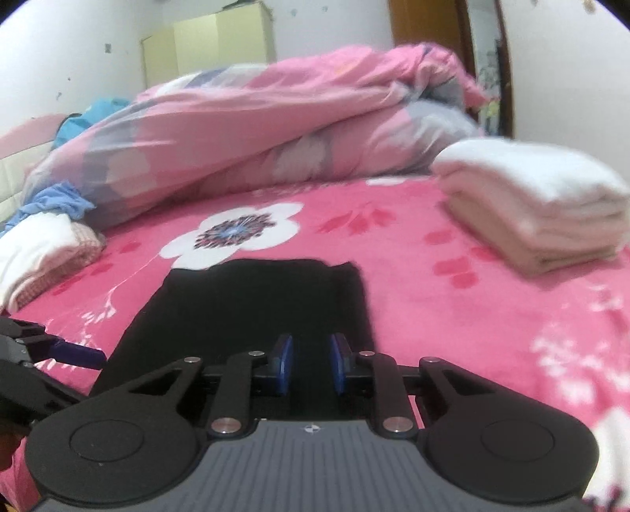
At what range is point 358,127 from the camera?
62.0 cm

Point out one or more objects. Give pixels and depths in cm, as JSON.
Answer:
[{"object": "rumpled pink-and-grey duvet", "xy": [252, 130], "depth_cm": 54.5}, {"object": "black garment", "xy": [252, 299], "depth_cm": 26.4}]

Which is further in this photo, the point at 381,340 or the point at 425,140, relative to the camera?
the point at 425,140

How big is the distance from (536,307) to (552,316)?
0.020 meters

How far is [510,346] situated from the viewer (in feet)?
0.626

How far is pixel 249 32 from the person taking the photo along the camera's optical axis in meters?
1.612

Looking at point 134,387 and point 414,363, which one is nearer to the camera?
point 134,387

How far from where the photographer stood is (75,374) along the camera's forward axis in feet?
0.701

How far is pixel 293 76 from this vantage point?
1.758 feet

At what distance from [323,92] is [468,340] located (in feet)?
1.829

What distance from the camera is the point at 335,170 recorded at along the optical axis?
2.150 ft

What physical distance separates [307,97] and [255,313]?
48.5 cm

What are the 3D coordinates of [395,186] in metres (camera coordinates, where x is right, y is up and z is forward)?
(0.182, 0.185, 0.610)

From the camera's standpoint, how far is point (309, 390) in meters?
0.152

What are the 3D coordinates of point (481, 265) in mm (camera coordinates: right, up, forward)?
(202, 7, 310)

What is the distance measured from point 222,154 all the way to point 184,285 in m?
0.375

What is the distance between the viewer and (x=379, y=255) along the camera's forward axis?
14.21 inches

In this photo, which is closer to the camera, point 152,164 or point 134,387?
point 134,387
